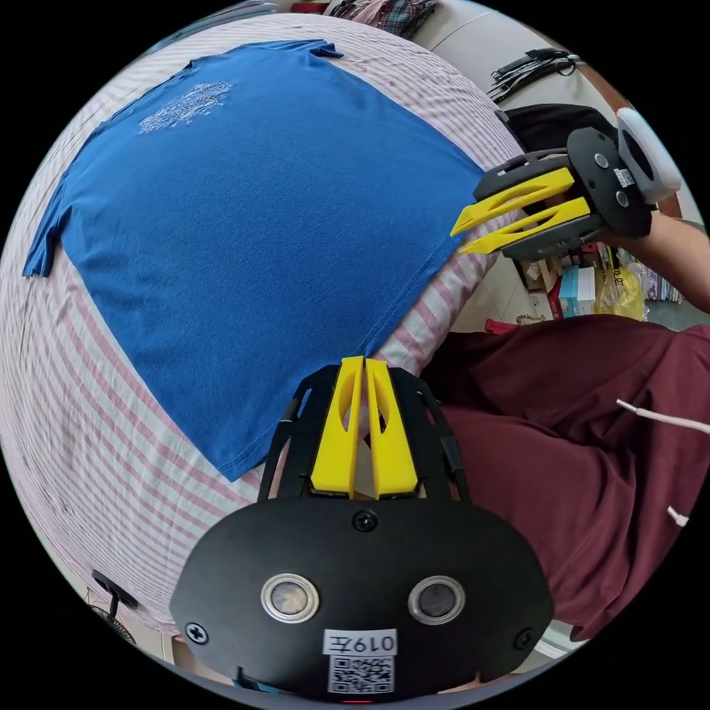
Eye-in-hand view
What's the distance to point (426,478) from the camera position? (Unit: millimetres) Around 62 millimetres.
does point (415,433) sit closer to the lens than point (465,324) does Yes
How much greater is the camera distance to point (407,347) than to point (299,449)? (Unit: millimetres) Roughly 163 millimetres farther from the camera.
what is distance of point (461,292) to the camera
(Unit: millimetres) It's 258 millimetres away.
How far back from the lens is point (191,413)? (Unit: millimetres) It's about 167 millimetres away.
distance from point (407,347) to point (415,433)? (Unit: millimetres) Around 167 millimetres.
